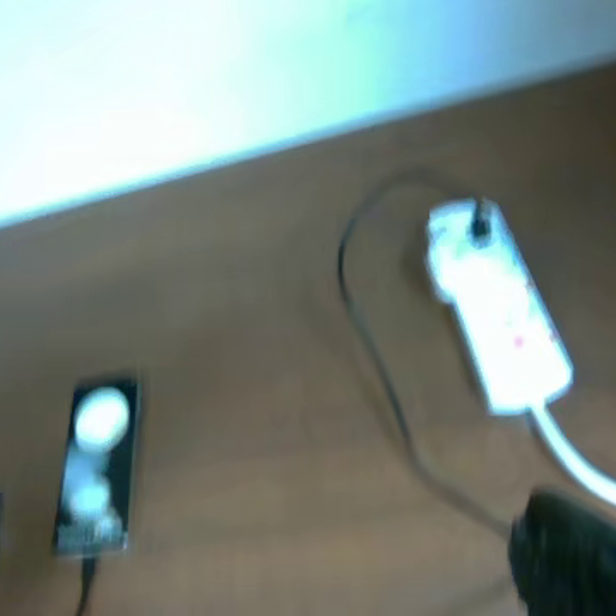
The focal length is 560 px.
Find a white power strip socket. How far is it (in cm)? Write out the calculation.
Pixel: (483, 283)
Endpoints: (458, 320), (535, 286)
Apparent span = √((535 - 458)² + (320 - 286)²) = 84 px
True span ≈ 7.1 cm
Distance = focal length · true span / apparent span = 560 · 7.1 / 84 = 47.3 cm
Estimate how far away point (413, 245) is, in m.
0.56
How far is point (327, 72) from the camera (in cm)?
63.6
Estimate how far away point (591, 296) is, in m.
0.48
